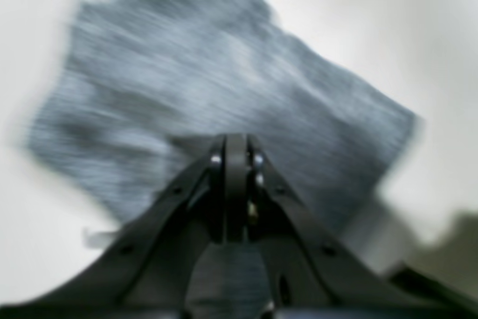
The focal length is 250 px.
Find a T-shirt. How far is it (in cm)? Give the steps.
Position in the image: (221, 97)
Edges: (44, 104), (413, 122)
Apparent span = √((413 − 44)² + (122 − 104)²) = 369 px
Real span ≈ 27.0 cm
Distance = focal length × real span ÷ apparent span = 250 × 27.0 ÷ 369 = 18.3 cm
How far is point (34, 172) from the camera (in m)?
0.191
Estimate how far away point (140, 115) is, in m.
0.185
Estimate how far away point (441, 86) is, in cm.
17.8
